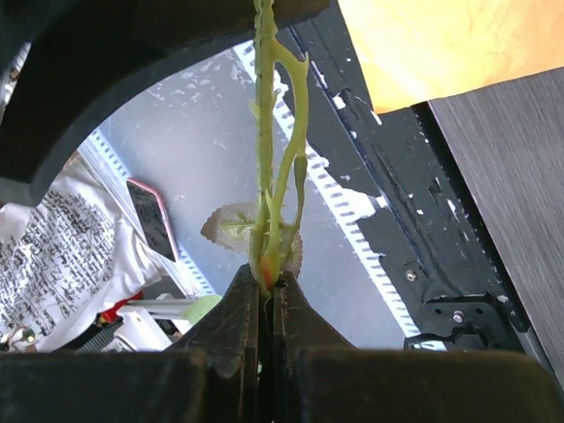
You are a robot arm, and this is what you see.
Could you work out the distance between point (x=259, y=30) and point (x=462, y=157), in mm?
233 millimetres
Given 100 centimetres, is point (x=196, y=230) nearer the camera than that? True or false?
true
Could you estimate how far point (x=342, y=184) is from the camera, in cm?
38.9 centimetres
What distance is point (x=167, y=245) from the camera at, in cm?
68.3 centimetres
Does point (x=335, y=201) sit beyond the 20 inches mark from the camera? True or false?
false
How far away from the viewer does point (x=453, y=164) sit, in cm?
31.6 centimetres
